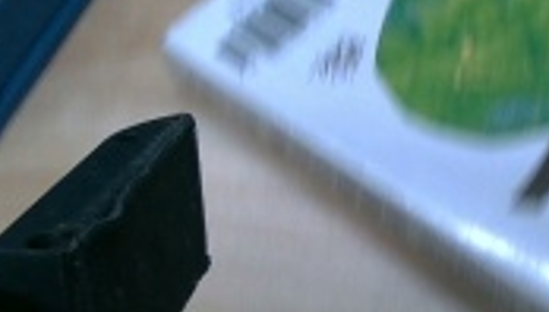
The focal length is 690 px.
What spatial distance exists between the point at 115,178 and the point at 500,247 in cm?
8.0

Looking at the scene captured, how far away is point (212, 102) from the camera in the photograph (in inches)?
6.92

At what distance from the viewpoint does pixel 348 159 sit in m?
0.146

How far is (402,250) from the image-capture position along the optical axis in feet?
0.486

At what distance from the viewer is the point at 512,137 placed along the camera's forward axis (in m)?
0.141

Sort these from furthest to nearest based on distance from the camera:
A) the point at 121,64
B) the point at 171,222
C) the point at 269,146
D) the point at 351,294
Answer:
1. the point at 121,64
2. the point at 269,146
3. the point at 351,294
4. the point at 171,222

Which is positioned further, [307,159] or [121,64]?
[121,64]

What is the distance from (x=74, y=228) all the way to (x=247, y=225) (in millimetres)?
88

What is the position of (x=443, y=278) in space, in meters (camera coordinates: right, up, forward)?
(0.036, -0.026, 0.144)

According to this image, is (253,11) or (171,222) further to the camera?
(253,11)

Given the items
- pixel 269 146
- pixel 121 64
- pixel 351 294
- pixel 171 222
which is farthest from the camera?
pixel 121 64

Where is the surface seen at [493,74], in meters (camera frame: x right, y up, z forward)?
(0.050, 0.019, 0.150)

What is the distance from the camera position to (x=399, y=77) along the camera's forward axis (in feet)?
0.505

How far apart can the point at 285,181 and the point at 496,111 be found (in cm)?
5.1

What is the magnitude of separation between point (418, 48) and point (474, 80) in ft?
0.052

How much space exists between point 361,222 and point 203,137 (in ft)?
0.149

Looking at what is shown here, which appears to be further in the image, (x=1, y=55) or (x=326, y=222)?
(x=1, y=55)

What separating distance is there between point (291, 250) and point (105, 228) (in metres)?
0.084

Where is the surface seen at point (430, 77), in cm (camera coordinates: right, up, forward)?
(3.6, 1.8, 15.2)

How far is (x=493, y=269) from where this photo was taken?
132 mm

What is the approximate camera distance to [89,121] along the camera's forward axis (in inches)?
7.12

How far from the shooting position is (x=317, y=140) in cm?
15.0

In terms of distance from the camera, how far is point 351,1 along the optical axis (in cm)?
16.8
